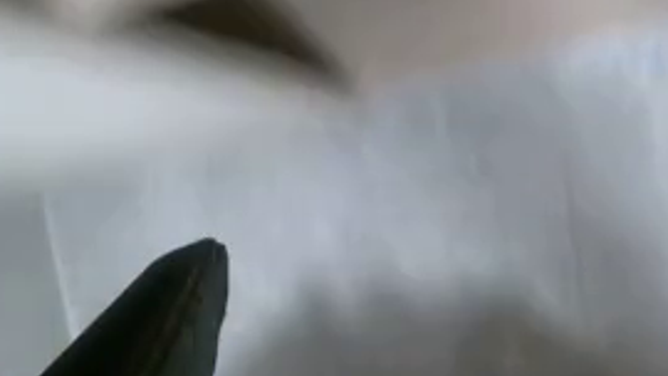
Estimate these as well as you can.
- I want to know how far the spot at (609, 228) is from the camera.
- 66.8 cm
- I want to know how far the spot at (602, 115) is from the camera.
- 67.1 cm
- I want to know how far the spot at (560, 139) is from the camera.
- 68.6 cm
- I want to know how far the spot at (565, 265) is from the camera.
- 68.5 cm
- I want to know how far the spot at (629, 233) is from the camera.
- 66.1 cm
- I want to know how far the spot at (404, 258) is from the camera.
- 75.0 cm
